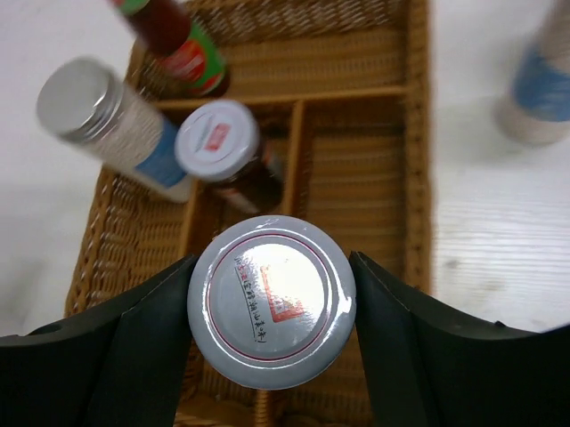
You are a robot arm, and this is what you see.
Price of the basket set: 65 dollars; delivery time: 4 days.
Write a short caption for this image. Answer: Gripper holding a container over a wicker basket
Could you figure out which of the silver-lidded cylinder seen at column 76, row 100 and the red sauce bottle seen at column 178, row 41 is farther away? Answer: red sauce bottle
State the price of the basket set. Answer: The basket set costs 65 dollars.
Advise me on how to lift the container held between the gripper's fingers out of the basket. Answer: Grip its sides firmly, lift straight up.
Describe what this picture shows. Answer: A black gripper holds a round-lidded container above a divided wicker basket with several bottles and jars, on a pale surface.
